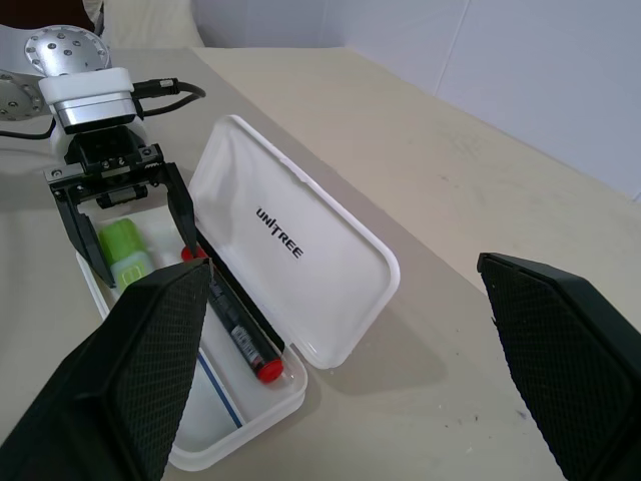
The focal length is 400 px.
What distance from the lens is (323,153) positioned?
19.26 inches

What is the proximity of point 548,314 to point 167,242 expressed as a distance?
0.288 metres

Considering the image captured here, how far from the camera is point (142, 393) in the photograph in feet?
0.205

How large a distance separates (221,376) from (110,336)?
0.627ft

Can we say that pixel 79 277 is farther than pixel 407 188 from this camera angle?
No

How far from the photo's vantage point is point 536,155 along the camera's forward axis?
645 mm

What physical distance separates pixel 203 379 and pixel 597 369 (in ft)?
0.710

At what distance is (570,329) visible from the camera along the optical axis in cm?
6.7

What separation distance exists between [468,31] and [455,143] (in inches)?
9.71

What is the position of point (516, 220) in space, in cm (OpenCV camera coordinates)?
(24.2, -2.1, 47.1)

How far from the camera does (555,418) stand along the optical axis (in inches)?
2.80

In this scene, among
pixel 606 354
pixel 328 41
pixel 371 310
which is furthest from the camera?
pixel 328 41

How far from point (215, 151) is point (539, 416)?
0.274 m

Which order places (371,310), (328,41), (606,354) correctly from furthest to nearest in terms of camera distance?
(328,41), (371,310), (606,354)

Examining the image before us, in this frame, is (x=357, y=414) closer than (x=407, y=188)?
Yes

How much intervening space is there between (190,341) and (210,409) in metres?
0.163

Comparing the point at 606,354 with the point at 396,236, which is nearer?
the point at 606,354

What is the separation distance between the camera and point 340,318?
237 mm

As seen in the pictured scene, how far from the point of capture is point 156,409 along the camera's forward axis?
6.7cm

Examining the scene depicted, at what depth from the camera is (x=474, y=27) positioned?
27.15 inches

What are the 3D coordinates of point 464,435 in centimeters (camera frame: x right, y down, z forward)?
(9.3, 12.2, 24.3)

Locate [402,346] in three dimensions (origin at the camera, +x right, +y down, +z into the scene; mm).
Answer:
(63, 77, 284)

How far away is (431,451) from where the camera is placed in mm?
232
